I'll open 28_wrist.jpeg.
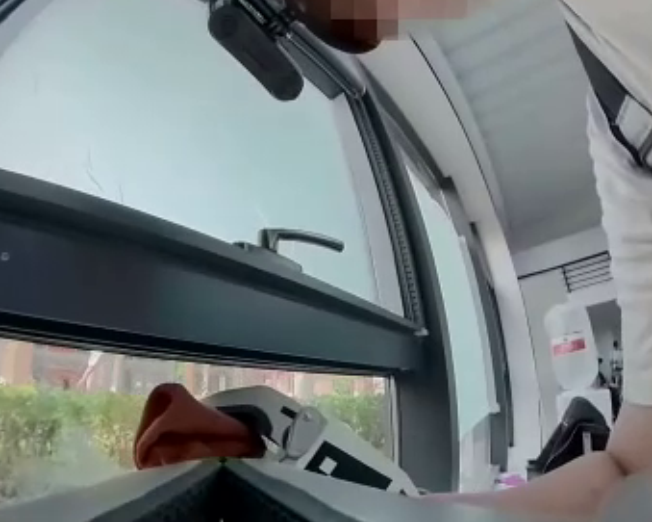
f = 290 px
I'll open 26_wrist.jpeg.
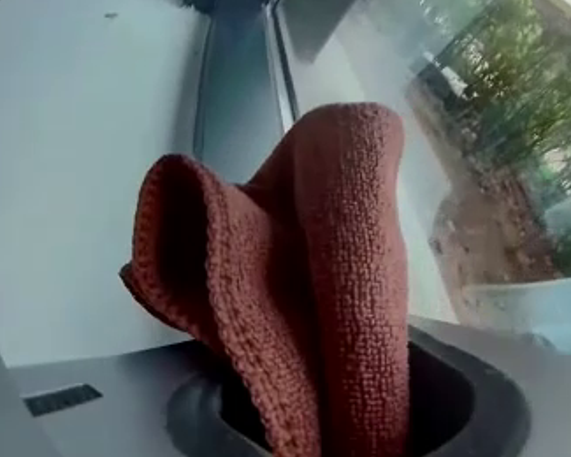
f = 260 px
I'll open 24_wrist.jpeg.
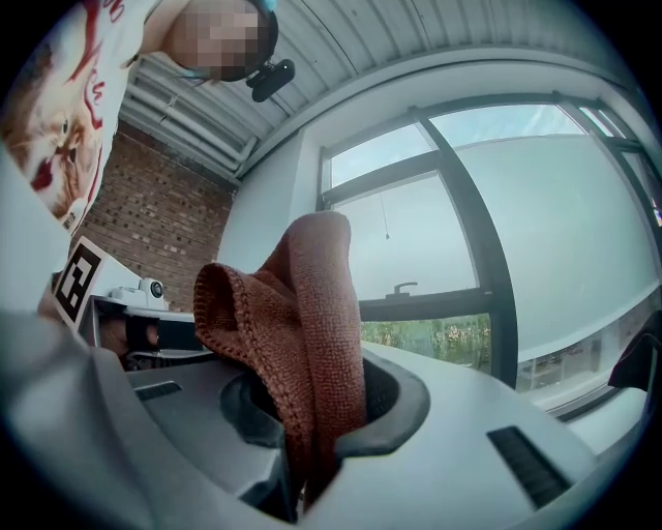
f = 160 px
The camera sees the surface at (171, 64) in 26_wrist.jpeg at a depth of 27.7 cm.
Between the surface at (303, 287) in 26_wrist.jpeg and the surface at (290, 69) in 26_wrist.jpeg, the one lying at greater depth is the surface at (290, 69) in 26_wrist.jpeg.
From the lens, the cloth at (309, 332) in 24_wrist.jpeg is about 6.3 cm away.
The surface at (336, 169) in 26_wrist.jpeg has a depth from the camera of 6.3 cm.
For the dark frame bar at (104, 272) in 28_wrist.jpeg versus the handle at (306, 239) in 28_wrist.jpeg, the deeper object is the handle.
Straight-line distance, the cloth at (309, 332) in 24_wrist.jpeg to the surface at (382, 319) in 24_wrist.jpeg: 74.3 cm.
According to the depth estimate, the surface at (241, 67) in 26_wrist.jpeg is 25.4 cm from the camera.
